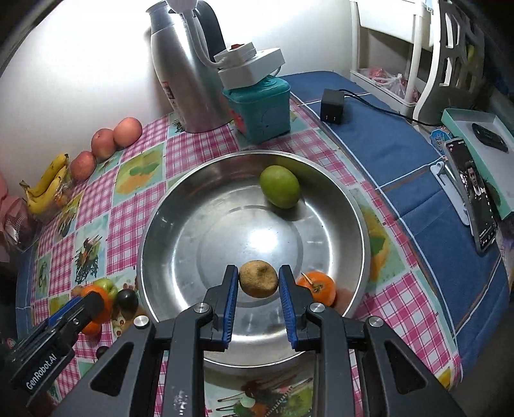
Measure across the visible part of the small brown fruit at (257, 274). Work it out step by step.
True size ≈ 2.4 cm
Endpoints: (257, 259), (259, 298)
Apparent size = √((259 - 257)² + (298 - 259)²) = 39 px
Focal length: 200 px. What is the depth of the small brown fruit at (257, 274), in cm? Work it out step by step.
Depth = focal length × true size / apparent size = 200 × 2.4 / 39 = 12.3 cm
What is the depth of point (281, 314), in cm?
16.6
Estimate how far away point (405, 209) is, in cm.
19.0
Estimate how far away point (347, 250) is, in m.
0.169
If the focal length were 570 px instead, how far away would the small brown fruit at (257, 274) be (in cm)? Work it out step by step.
Depth = focal length × true size / apparent size = 570 × 2.4 / 39 = 35.1 cm
